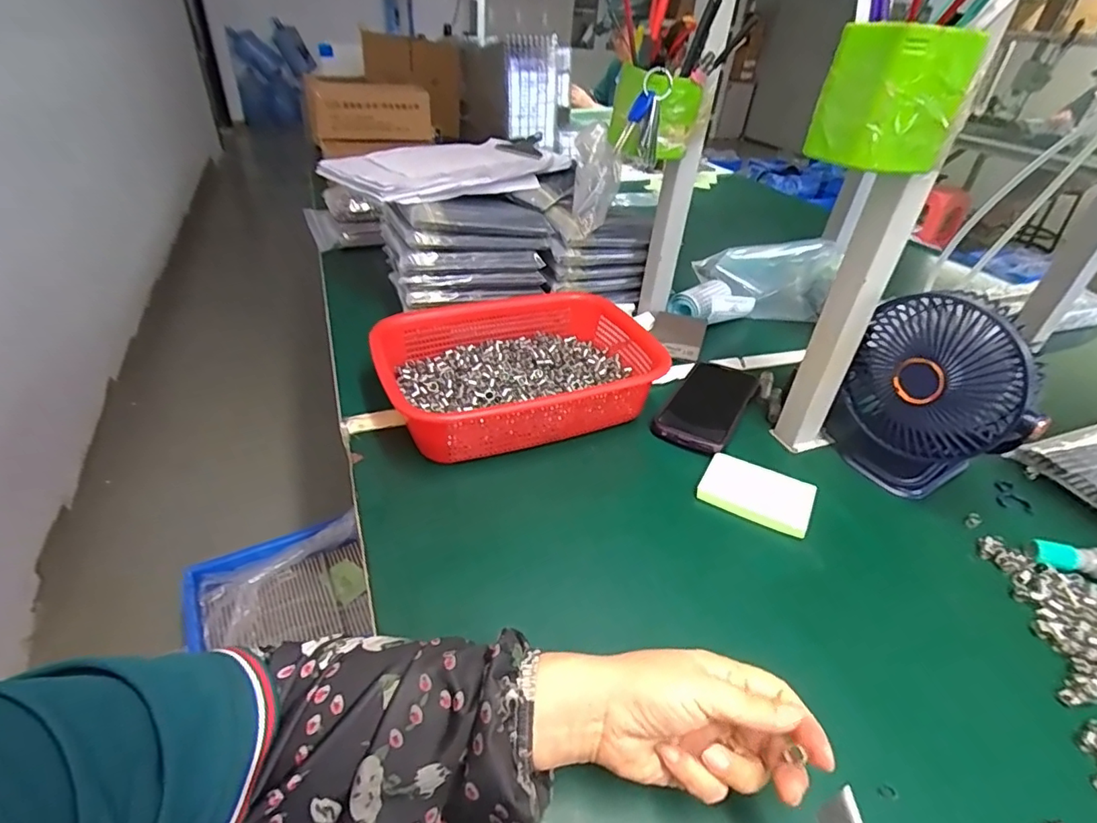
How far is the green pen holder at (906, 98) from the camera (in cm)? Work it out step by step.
Edge pixels: (918, 22), (868, 172)
Actual span across the line of sight ≈ 10.7 cm
Span in pixels = √((918 - 868)² + (172 - 22)²) = 158 px
Focal length ≈ 530 px
Depth = focal length × actual span / span in pixels = 530 × 10.7 / 158 = 35.9 cm
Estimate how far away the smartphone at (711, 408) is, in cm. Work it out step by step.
Edge pixels: (727, 367), (682, 447)
Actual span across the line of sight ≈ 10.3 cm
Span in pixels = √((727 - 682)² + (447 - 367)²) = 92 px
Depth = focal length × actual span / span in pixels = 530 × 10.3 / 92 = 59.3 cm
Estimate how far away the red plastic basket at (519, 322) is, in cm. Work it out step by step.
Edge pixels: (387, 398), (665, 347)
Actual span across the line of sight ≈ 30.2 cm
Span in pixels = √((665 - 387)² + (398 - 347)²) = 283 px
Depth = focal length × actual span / span in pixels = 530 × 30.2 / 283 = 56.6 cm
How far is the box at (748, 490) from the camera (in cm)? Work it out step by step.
Edge pixels: (701, 476), (811, 515)
Actual span across the line of sight ≈ 10.7 cm
Span in pixels = √((811 - 701)² + (515 - 476)²) = 117 px
Depth = focal length × actual span / span in pixels = 530 × 10.7 / 117 = 48.5 cm
